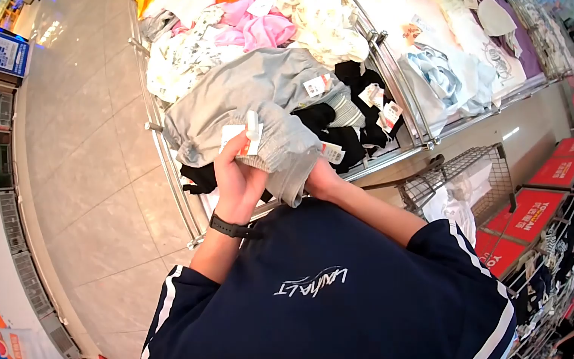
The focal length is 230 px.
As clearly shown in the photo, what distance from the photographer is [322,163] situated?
0.406m

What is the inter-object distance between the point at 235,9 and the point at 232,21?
0.151 ft

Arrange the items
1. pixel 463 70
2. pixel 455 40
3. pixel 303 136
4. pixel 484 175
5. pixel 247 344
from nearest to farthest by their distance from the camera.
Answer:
1. pixel 247 344
2. pixel 303 136
3. pixel 463 70
4. pixel 455 40
5. pixel 484 175

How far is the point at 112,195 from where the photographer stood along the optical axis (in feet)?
4.875

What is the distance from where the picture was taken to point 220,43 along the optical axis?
0.590m

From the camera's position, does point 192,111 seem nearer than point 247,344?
No

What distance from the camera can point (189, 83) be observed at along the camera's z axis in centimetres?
61.8

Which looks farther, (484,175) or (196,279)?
(484,175)

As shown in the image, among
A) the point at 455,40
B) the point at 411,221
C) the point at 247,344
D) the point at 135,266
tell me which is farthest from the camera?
the point at 135,266

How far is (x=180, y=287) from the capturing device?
0.321 metres

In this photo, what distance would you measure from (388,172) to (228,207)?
1.389 meters

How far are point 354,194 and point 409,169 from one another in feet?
4.100

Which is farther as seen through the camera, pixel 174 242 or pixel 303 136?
pixel 174 242

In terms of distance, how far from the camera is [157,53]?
61.7 centimetres

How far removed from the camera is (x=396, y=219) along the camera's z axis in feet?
1.213

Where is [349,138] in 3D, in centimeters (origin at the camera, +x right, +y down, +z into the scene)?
(17.5, -11.5, 62.5)

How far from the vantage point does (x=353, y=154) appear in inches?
25.01

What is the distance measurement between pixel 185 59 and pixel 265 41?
0.249m

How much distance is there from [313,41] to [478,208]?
3.955 feet

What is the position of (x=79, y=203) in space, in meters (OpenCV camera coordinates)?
(-1.843, 0.202, 1.436)

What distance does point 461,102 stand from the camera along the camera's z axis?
608 millimetres

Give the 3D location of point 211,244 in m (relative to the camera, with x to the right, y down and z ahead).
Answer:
(-0.124, 0.106, 0.356)

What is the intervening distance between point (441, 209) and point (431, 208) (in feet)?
0.322
